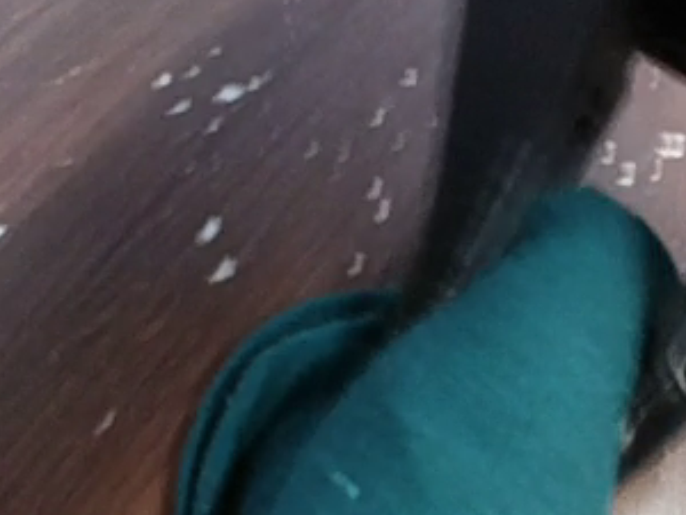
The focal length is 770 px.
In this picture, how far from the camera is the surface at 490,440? 2.9 inches
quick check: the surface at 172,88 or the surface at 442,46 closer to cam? The surface at 172,88
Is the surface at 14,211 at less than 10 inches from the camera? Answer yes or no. Yes
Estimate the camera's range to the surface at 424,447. 2.8 inches
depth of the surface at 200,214 5.8 inches
